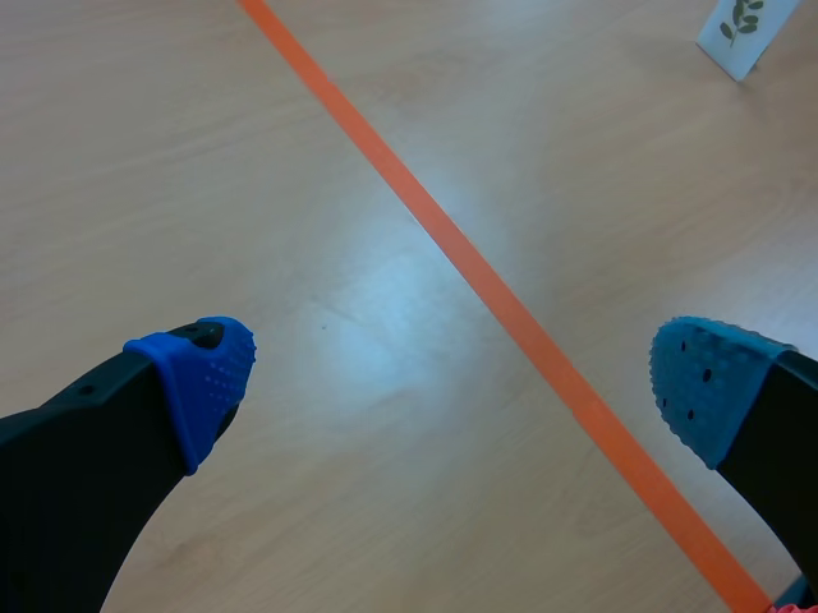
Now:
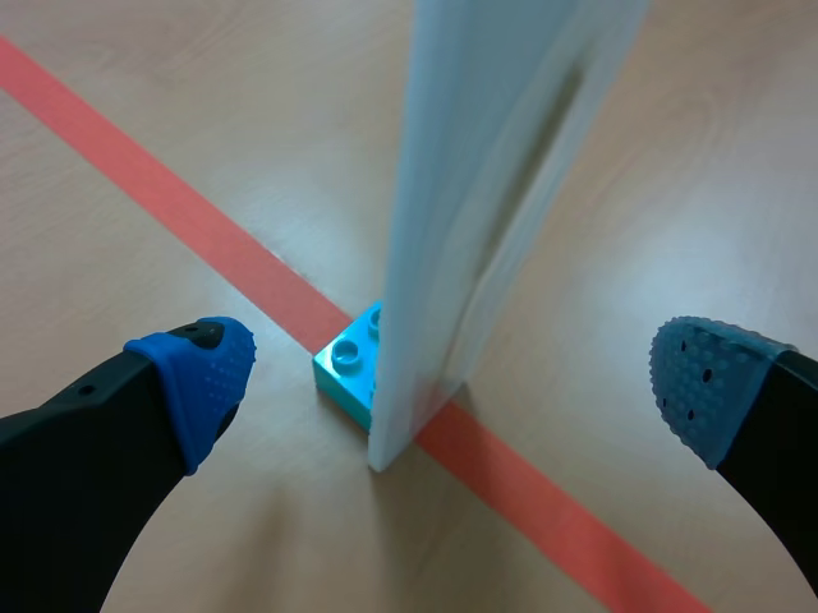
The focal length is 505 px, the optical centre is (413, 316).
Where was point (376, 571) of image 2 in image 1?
[482, 389]
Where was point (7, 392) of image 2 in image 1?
[321, 260]
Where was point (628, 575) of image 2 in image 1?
[616, 434]
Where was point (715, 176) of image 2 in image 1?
[756, 238]
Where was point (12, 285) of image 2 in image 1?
[327, 209]
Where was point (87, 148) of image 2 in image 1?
[369, 144]
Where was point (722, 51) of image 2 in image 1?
[800, 152]
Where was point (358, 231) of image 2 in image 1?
[509, 222]
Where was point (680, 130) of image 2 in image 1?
[742, 203]
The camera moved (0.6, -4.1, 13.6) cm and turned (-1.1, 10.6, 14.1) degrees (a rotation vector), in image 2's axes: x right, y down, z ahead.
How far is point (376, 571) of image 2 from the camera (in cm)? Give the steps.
Same point in image 1: (482, 389)
Lens distortion: small
Corrected for the turn = (482, 389) rotated by (1.1, -10.6, -14.1) degrees = (403, 371)
Disparity in y = 371 - 571 = -200 px
Pixels from centre = 371 - 316 = 55 px
Depth = (focal length * move down - pixels from centre * move ahead) / disparity = (505 * (-4.1) - 55 * 13.6) / (-200) = (-2070.5 - 748) / (-200) = -2818.5 / (-200) = 14.1 cm
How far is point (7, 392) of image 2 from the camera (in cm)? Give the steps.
Same point in image 1: (321, 260)
Lens distortion: small
Corrected for the turn = (321, 260) rotated by (1.1, -10.6, -14.1) degrees = (208, 284)
Disparity in x = 208 - 7 = 201 px
Pixels from centre = 208 - 413 = -205 px
Depth = (focal length * move right - pixels from centre * move ahead) / disparity = (505 * 0.6 - (-205) * 13.6) / 201 = (303 - (-2788)) / 201 = 3091 / 201 = 15.4 cm
